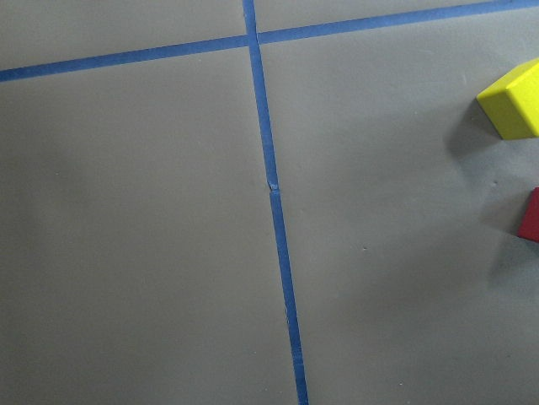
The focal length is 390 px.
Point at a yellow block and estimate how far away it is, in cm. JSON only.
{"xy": [509, 101], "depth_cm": 31.7}
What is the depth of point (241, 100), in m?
0.354
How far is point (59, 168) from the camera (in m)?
0.357
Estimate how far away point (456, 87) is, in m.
0.357
